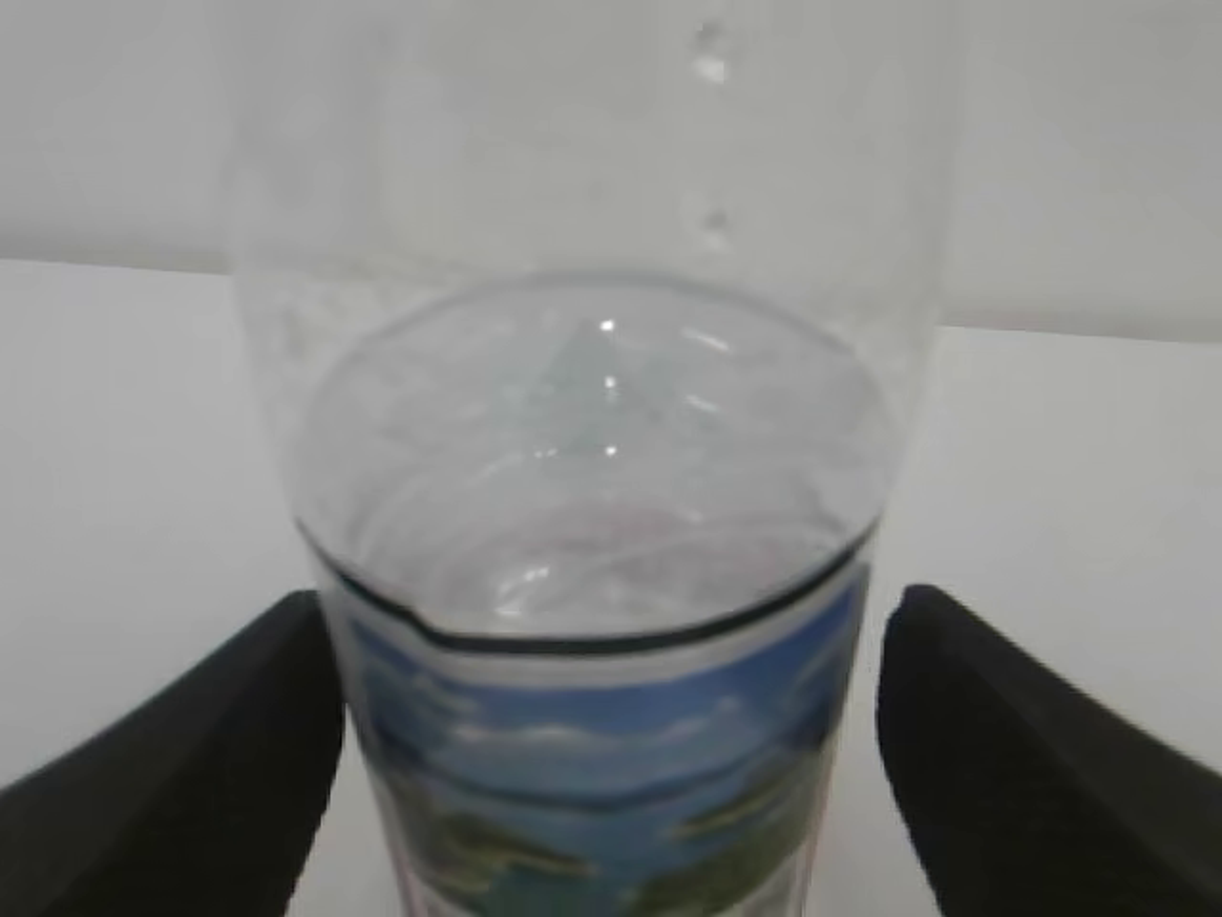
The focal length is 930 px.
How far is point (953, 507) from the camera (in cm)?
24.6
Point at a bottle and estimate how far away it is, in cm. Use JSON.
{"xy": [587, 262], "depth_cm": 33.7}
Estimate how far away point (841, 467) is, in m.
0.259
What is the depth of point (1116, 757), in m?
0.075
